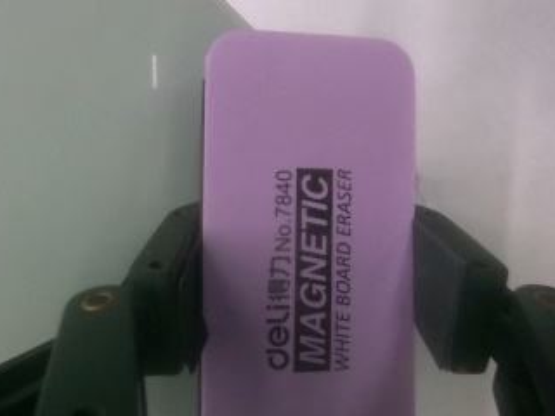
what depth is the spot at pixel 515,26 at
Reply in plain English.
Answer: The spot at pixel 515,26 sits 20.6 centimetres from the camera.
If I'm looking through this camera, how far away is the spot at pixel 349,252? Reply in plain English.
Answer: From the lens, the spot at pixel 349,252 is about 7.8 centimetres away.
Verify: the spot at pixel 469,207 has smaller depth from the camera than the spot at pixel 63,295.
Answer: Nope.
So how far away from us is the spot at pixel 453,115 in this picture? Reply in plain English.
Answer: Measured from the camera, the spot at pixel 453,115 is 19.7 centimetres away.
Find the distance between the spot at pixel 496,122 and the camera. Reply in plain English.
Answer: Measured from the camera, the spot at pixel 496,122 is 18.6 centimetres away.
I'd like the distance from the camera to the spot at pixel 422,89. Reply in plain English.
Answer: The spot at pixel 422,89 sits 21.2 centimetres from the camera.
